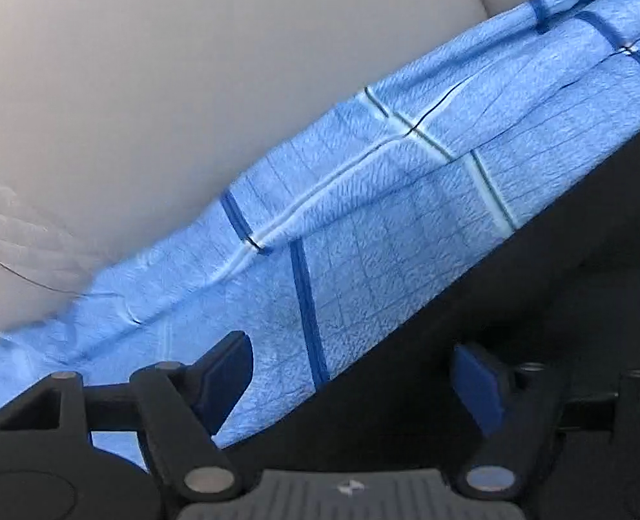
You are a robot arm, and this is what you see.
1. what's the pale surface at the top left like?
it's a smooth, plain beige-grey surface that looks padded, with a quilted-looking patch at the left edge.
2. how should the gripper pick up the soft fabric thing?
pinch a raised fold and lift gently
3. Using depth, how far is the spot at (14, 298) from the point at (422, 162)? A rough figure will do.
about 29 centimeters
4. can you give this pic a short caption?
gripper over a blue checked cloth
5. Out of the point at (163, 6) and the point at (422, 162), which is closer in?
the point at (163, 6)
